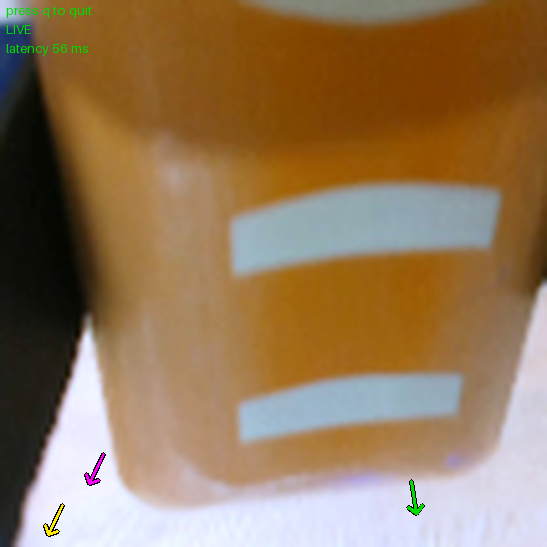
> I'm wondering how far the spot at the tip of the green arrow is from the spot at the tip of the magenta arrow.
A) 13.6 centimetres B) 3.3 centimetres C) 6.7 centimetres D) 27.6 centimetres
C
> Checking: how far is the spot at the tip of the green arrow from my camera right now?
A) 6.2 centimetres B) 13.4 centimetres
B
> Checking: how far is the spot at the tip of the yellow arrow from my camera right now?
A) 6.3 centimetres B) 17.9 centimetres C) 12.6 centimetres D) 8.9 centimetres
C
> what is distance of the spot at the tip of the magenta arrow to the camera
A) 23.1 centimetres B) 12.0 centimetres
B
